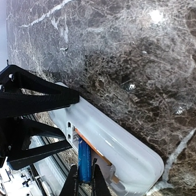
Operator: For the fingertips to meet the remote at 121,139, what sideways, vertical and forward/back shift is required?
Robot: It's 0.02 m right, 0.03 m up and 0.00 m forward.
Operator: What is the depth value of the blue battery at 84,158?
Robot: The camera is 0.10 m from the blue battery at 84,158.
